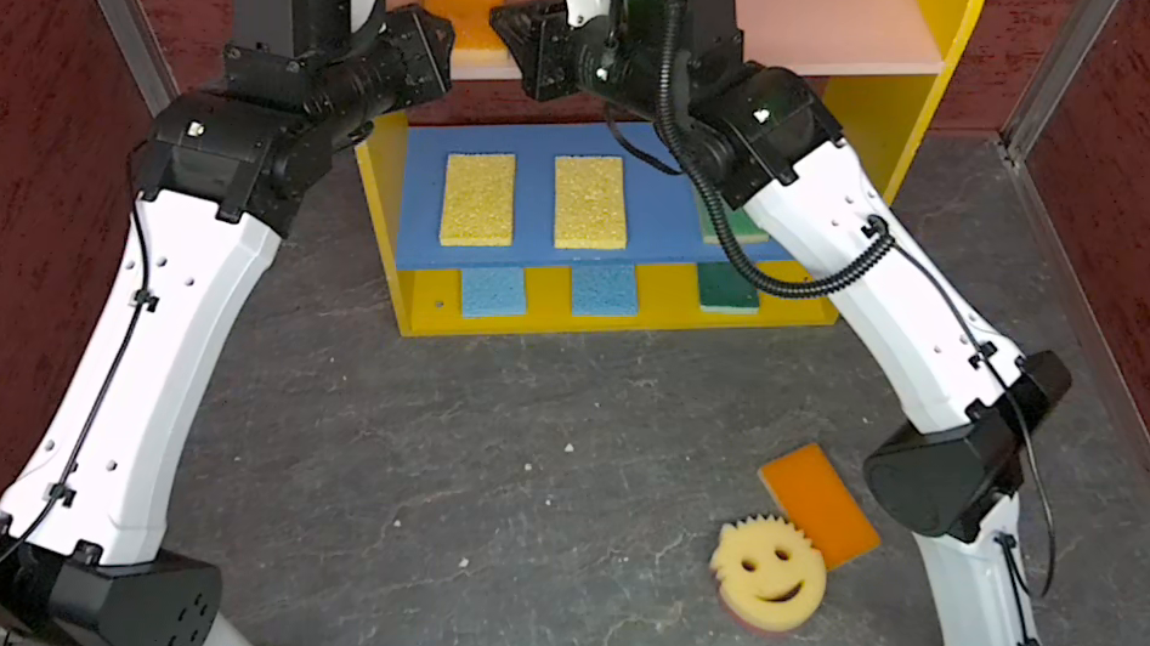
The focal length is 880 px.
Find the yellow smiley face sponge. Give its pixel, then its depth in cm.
(765, 572), 82.6 cm
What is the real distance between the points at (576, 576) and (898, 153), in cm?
50.6
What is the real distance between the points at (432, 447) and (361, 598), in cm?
16.3
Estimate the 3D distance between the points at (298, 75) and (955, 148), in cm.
101.9
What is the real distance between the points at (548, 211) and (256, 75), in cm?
48.8
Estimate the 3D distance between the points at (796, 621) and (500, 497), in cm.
30.5
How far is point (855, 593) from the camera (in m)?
0.850
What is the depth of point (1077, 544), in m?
0.880
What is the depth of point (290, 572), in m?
0.852
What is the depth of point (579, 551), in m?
0.869
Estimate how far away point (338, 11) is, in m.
0.510
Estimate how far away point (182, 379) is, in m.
0.445
